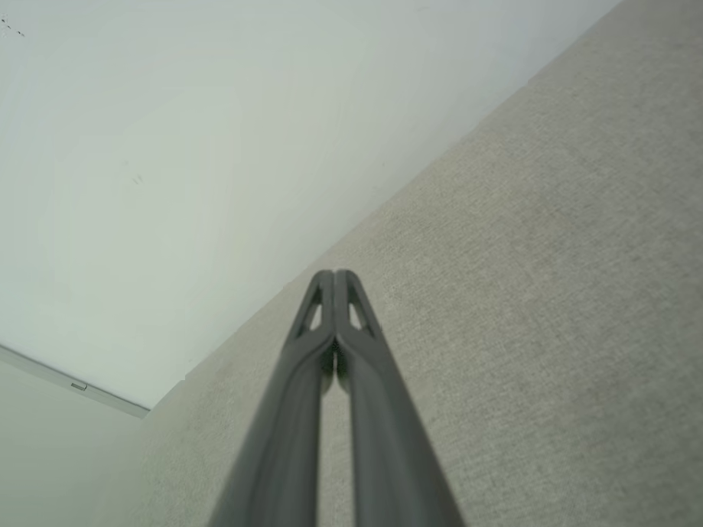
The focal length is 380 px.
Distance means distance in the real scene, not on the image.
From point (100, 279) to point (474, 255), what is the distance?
2.485 feet

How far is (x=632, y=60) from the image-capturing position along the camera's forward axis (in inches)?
10.69

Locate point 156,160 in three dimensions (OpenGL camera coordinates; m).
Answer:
(-0.322, 0.171, -0.594)

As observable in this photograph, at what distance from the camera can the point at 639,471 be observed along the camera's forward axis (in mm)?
140

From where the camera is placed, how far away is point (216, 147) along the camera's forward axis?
58.6 centimetres

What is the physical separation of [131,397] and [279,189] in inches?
29.84

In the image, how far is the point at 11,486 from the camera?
2.409 feet

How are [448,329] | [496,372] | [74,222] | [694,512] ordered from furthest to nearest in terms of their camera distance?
[74,222], [448,329], [496,372], [694,512]

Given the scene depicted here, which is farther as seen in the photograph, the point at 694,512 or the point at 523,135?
the point at 523,135

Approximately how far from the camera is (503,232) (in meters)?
0.259

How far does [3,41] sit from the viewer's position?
48.4cm

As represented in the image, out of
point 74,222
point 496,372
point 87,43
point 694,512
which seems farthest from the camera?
point 74,222

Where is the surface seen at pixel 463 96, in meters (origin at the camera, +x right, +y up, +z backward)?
(0.166, 0.248, -0.558)

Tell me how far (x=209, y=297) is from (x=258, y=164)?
31.8 centimetres

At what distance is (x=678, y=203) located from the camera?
18.5 centimetres

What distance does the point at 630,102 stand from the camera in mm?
247

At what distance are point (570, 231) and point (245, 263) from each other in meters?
0.596

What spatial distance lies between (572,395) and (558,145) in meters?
0.184

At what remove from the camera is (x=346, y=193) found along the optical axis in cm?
63.9

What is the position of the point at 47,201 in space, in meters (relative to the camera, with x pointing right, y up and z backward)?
(-0.545, 0.111, -0.627)

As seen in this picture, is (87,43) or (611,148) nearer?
(611,148)

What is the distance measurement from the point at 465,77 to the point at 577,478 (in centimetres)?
53.4

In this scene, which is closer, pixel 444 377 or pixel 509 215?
pixel 444 377
